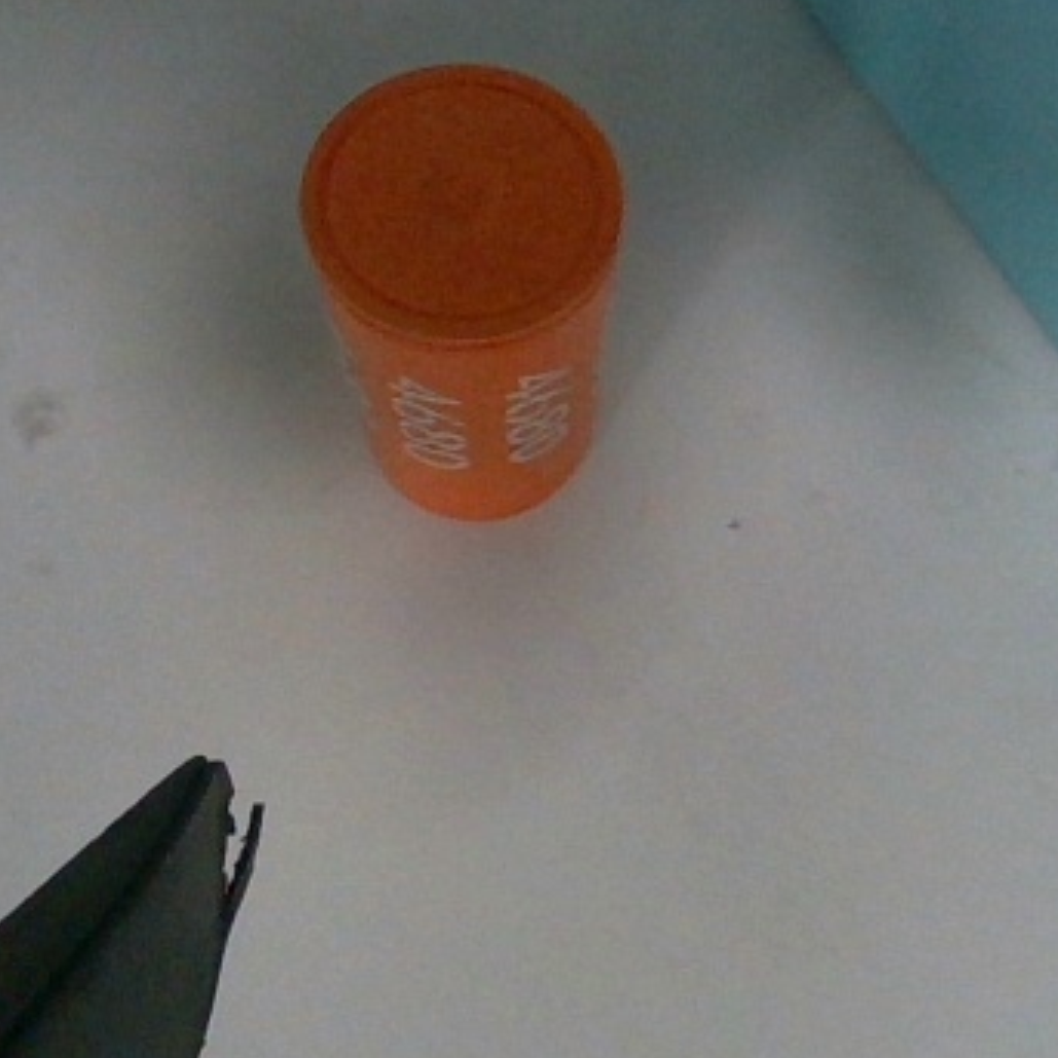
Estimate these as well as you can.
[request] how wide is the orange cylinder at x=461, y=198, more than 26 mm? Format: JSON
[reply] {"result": true}
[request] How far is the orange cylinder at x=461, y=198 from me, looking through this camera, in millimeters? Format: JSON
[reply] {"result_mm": 168}
